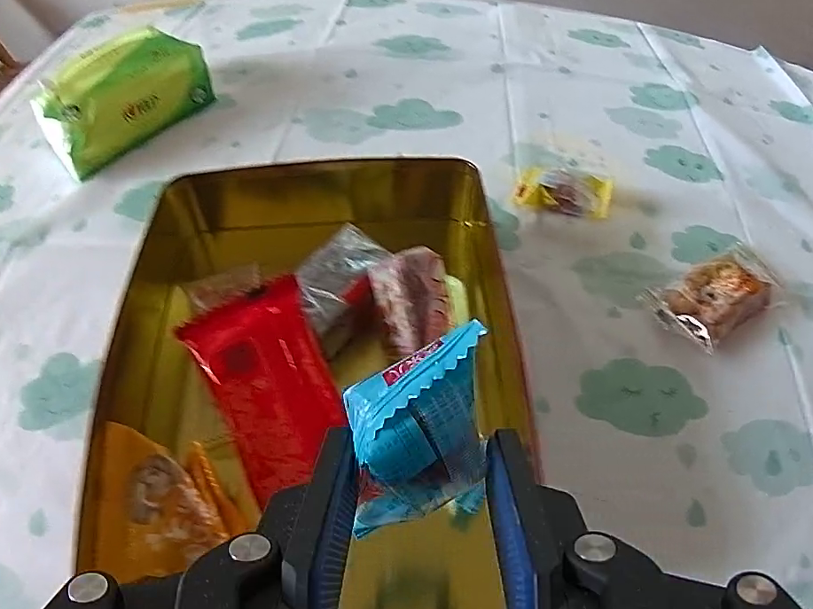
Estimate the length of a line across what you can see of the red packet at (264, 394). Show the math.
True span ≈ 5.2 cm
Endpoints: (220, 415), (328, 364)
Apparent span = √((328 - 220)² + (415 - 364)²) = 119 px
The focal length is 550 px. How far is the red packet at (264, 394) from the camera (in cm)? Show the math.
Distance = focal length · true span / apparent span = 550 · 5.2 / 119 = 24.0 cm
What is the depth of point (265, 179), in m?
0.284
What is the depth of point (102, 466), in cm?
18.7
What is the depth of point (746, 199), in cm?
35.8
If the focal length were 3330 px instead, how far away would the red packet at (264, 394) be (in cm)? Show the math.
Distance = focal length · true span / apparent span = 3330 · 5.2 / 119 = 145.5 cm
